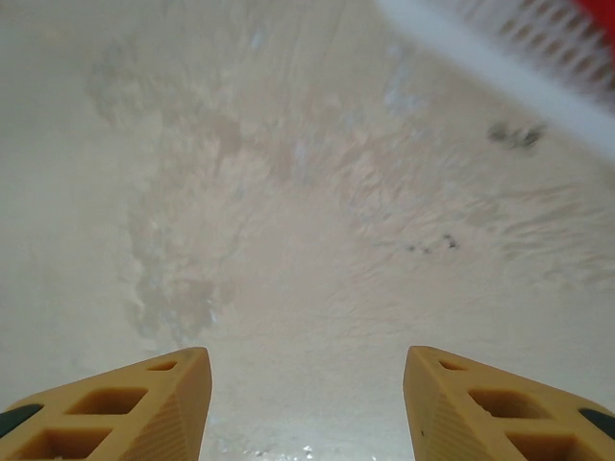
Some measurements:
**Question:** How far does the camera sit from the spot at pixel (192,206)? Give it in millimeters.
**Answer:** 304

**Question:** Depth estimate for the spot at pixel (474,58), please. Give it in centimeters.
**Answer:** 23.7

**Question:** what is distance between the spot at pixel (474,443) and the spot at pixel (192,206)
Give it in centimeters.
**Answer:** 27.7

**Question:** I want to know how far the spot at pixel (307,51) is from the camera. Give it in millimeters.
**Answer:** 276

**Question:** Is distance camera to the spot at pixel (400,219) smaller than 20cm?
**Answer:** No

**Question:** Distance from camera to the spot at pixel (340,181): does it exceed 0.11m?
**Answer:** Yes

